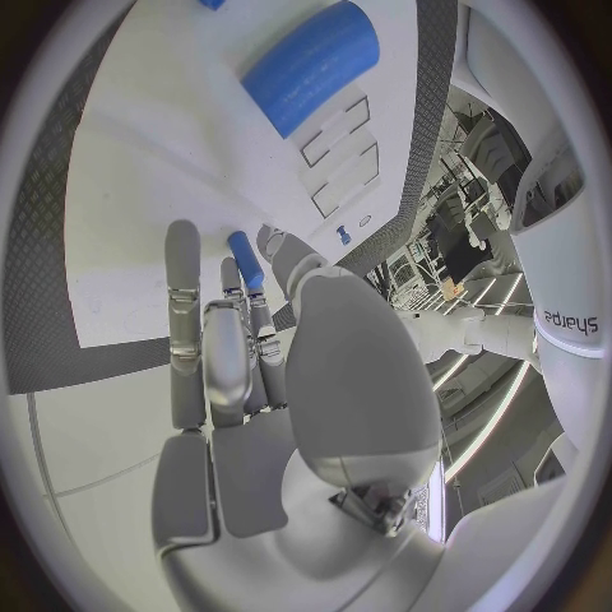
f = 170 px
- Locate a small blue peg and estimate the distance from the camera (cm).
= 246,258, 13.3 cm
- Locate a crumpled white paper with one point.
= no crumpled white paper in this image
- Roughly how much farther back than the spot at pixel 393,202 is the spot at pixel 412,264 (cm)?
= 187.9
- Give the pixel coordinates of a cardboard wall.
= no cardboard wall in view
